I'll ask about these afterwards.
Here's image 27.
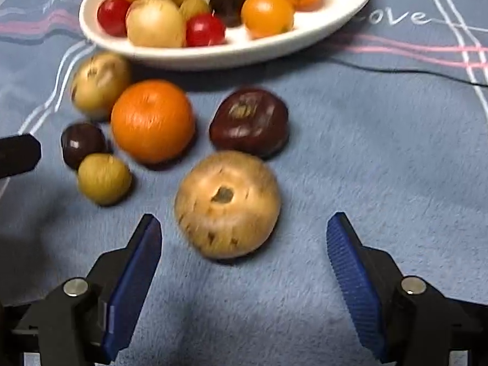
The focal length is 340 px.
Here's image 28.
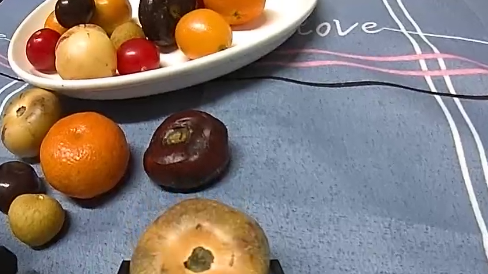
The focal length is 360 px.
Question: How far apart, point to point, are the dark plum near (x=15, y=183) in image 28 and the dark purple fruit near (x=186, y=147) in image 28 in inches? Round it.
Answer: They're about 4 in apart.

